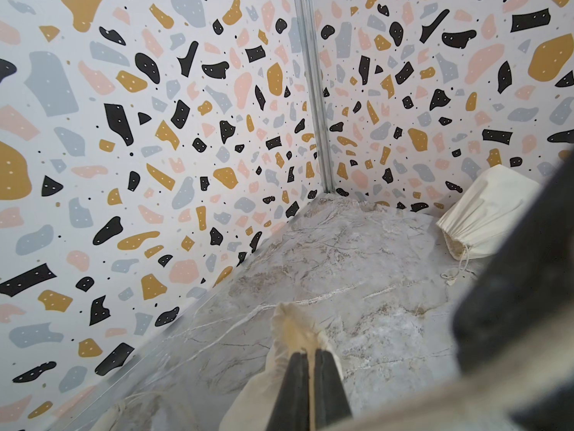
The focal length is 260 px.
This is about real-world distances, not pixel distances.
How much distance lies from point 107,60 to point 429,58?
572 mm

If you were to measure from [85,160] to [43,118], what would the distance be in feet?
0.20

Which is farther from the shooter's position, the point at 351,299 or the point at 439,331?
the point at 351,299

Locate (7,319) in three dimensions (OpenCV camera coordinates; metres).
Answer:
(-0.363, 0.127, 0.376)

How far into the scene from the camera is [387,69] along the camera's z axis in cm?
57.8

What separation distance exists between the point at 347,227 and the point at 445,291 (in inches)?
10.39

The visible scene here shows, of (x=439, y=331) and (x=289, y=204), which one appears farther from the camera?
(x=289, y=204)

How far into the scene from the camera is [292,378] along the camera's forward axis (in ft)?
0.25

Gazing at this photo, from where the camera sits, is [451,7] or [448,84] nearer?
[451,7]

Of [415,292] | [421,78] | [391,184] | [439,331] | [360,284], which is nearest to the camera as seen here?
[439,331]

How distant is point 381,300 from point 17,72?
0.59 metres

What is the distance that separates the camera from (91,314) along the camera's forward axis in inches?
17.52

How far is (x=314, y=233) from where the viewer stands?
65.5 cm

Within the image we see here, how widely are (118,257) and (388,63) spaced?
650 mm

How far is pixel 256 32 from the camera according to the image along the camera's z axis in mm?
561

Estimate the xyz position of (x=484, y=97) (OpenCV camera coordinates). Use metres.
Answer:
(0.397, -0.222, 0.481)

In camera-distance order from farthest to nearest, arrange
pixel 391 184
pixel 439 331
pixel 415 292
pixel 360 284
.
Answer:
pixel 391 184 > pixel 360 284 > pixel 415 292 > pixel 439 331

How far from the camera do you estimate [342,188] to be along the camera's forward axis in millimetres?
817

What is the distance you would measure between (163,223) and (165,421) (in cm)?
29.2

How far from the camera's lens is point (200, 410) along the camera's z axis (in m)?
0.39

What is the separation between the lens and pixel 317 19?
62.9cm

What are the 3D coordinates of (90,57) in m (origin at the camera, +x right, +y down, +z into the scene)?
(-0.266, -0.203, 0.388)

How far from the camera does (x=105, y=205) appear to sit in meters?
0.43
